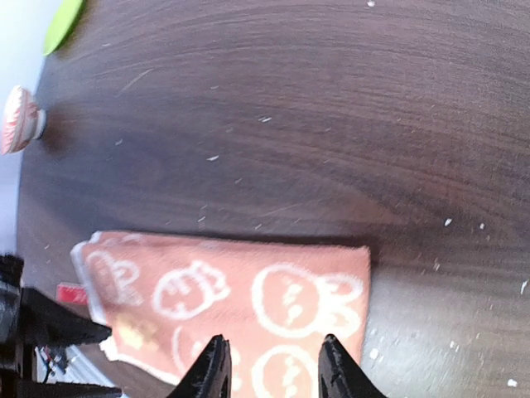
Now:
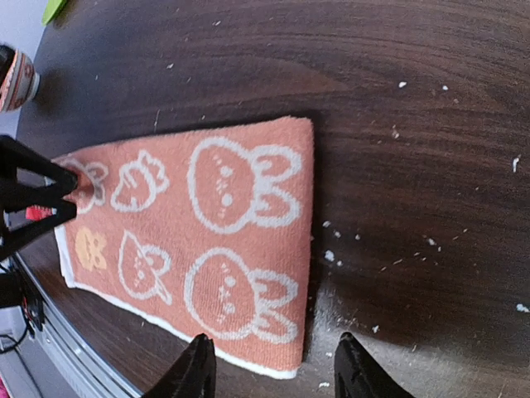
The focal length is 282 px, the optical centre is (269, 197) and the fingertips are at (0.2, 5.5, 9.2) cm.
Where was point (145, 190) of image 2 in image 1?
[199, 296]
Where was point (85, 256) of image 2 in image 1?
[130, 336]
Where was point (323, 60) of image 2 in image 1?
[381, 190]
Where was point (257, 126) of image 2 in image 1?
[324, 256]
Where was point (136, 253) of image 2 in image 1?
[191, 345]
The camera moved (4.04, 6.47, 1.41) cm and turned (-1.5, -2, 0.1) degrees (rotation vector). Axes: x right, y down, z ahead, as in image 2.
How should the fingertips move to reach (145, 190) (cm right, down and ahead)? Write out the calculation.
Same point in image 1: (199, 296)
Lens distortion: small
With the camera's turn undone = (199, 296) rotated by (1.5, 2, -0.1) degrees = (210, 287)
Parallax in y = 287 - 190 = 97 px
Pixels from centre = 287 - 197 = 90 px
Depth = (focal length · move down - pixels from centre · move ahead) / parallax = (282 · 6.47 - 90 · 1.41) / 97 = (1824.54 - 126.9) / 97 = 1697.64 / 97 = 17.5 cm
Right of the camera ≈ -8.2 cm
Down from the camera ≈ -0.5 cm
From the fingertips = (right, down, depth) - fingertips = (-8.2, -0.5, 17.5) - (0.2, 5.5, 9.2) = (-8.4, -6.0, 8.3) cm
Would the fingertips close on that exact spot? no
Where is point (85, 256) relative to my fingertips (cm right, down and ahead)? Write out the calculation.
Same point in image 1: (130, 336)
Lens distortion: too large to triangulate
Depth by eye ≈ 20.9 cm
Right of the camera ≈ -16.3 cm
Down from the camera ≈ 5.3 cm
From the fingertips = (right, down, depth) - fingertips = (-16.3, 5.3, 20.9) - (0.2, 5.5, 9.2) = (-16.5, -0.2, 11.7) cm
Would the fingertips close on that exact spot? no
